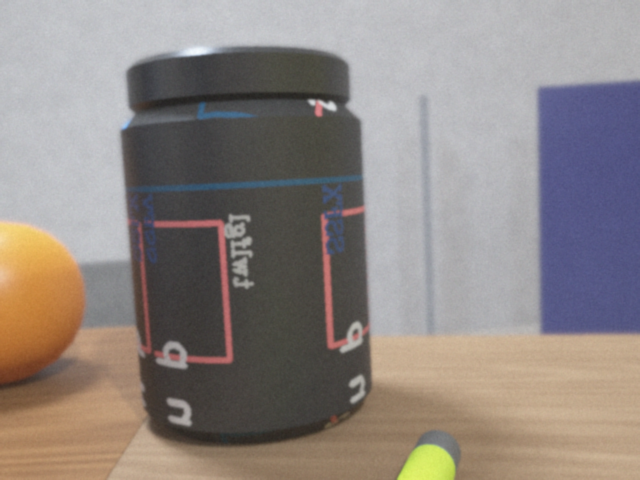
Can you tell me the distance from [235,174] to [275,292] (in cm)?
3.5

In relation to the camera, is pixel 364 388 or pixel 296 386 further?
pixel 364 388

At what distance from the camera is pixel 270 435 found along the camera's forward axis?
0.192m

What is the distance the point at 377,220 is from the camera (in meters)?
3.762

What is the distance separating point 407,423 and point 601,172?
282.4 cm

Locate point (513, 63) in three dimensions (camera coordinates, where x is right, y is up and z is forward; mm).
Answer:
(1150, 1049, 3879)

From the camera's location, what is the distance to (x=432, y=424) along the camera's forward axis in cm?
20.4

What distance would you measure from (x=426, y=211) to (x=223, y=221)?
8.288 feet

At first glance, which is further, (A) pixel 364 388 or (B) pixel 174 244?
(A) pixel 364 388

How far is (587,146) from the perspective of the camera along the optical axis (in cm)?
275.4

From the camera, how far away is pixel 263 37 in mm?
3505

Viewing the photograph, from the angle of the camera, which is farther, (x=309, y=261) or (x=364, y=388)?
(x=364, y=388)

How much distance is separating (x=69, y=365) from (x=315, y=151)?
168 mm

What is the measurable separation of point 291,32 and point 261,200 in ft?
11.611

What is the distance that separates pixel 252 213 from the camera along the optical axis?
0.182 meters

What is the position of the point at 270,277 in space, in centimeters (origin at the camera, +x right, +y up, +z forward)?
(-1.4, -1.1, 18.5)

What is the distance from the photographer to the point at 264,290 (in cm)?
18.5

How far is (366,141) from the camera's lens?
3701 mm

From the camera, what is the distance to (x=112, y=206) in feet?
11.140

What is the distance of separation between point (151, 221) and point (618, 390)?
0.546 feet

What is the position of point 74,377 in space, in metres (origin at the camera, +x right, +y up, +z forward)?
(-0.101, -0.057, 0.270)
